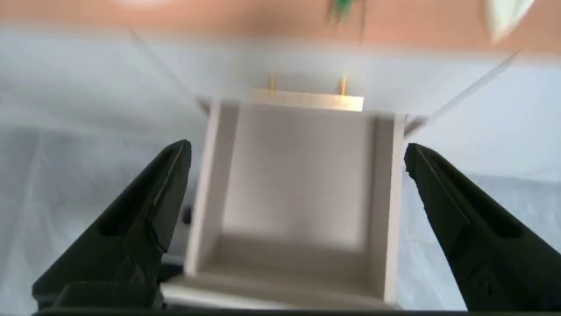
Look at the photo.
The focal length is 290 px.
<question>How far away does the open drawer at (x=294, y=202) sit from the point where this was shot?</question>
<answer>Roughly 64.6 cm.</answer>
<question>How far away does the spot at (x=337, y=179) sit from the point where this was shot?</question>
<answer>Roughly 64.9 cm.</answer>
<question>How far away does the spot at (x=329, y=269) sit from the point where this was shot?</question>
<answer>Roughly 61.1 cm.</answer>
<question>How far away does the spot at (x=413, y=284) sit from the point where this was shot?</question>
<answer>Roughly 89.9 cm.</answer>
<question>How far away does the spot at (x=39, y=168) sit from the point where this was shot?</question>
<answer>Roughly 107.8 cm.</answer>
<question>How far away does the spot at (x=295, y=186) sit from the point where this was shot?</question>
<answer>Roughly 65.3 cm.</answer>
